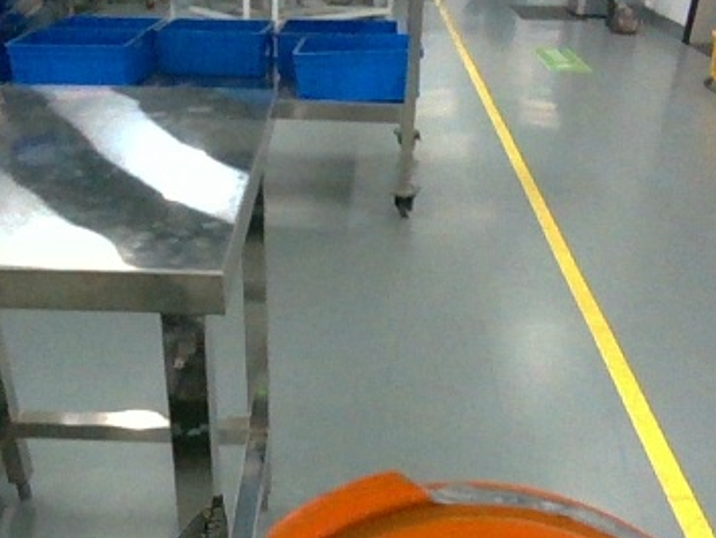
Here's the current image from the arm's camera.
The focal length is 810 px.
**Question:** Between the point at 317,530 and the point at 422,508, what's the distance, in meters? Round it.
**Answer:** 0.01 meters

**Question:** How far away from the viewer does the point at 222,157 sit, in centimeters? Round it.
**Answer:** 95 centimeters

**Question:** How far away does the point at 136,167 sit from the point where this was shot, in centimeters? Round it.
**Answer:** 90 centimeters

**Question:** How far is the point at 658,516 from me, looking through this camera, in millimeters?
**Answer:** 1608 millimeters

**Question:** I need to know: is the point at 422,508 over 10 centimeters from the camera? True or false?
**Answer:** false

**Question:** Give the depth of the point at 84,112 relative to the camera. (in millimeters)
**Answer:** 1104 millimeters

